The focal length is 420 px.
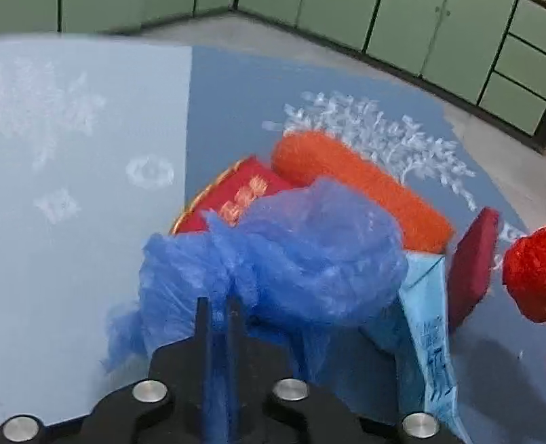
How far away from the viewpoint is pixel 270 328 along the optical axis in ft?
0.45

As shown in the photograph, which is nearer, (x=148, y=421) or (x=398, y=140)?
(x=148, y=421)

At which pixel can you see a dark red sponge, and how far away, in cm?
[475,269], 21.0 cm

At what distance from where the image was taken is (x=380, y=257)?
0.494 ft

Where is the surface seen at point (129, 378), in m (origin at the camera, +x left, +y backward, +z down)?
(0.059, -0.161, 0.068)

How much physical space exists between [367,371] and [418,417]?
4.99 inches

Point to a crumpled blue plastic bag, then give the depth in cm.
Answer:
(306,262), 13.8 cm

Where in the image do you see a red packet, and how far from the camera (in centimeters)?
(238,191), 23.9 centimeters

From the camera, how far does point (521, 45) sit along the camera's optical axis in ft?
5.69

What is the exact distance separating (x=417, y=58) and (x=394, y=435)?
236.1cm

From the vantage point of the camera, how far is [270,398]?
7.7 centimetres

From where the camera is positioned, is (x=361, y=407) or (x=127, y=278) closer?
(x=361, y=407)

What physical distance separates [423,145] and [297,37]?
2.21m

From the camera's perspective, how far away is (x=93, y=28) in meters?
1.65

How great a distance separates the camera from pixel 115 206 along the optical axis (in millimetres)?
236

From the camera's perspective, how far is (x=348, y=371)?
0.19m

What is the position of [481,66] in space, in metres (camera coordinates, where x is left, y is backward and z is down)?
(-1.139, -1.916, -0.802)

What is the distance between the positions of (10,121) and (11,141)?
0.03 metres

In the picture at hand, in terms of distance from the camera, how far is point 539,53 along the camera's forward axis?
1.70 metres

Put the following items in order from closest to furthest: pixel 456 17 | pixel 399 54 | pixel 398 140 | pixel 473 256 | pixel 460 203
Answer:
1. pixel 473 256
2. pixel 460 203
3. pixel 398 140
4. pixel 456 17
5. pixel 399 54
